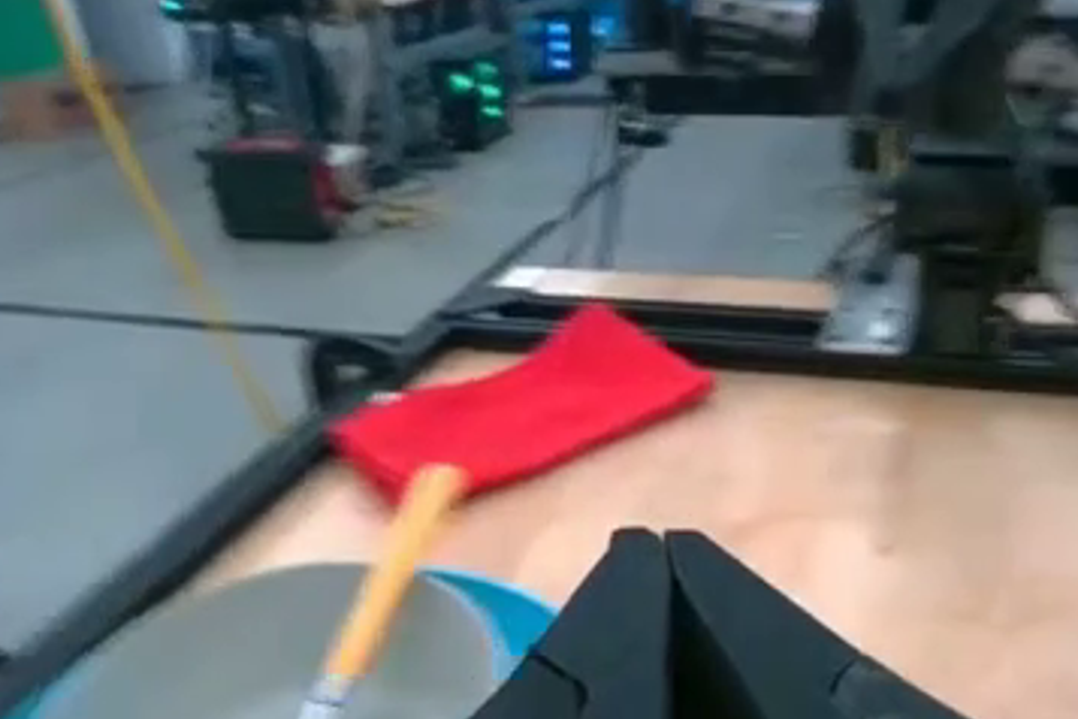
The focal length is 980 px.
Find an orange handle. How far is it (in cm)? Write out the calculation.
Position in the image: (439, 481)
Edge pixels: (341, 678), (448, 465)
Span in pixels = sqrt((448 - 341)^2 + (678 - 465)^2) = 238 px
Real span ≈ 9.3 cm
Depth = focal length * real span / span in pixels = 980 * 9.3 / 238 = 38.3 cm
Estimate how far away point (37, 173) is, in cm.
552.3
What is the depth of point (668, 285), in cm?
84.5
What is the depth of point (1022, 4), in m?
0.35
